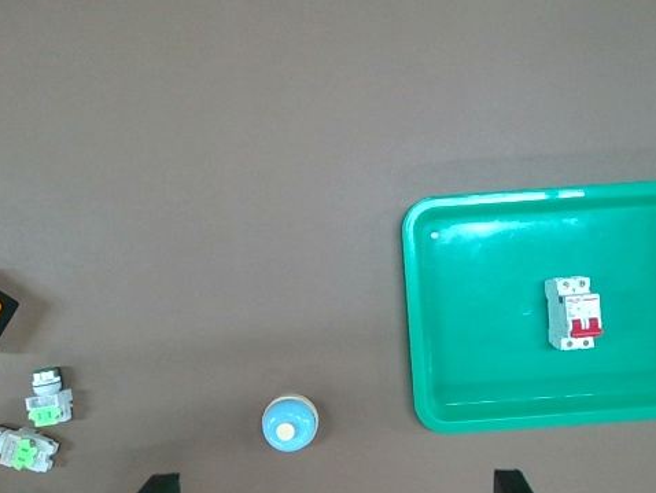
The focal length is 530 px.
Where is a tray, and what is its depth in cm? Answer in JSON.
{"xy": [481, 251], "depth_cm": 61.1}
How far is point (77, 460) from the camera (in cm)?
63.1
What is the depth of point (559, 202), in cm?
58.8
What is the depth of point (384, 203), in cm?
61.0
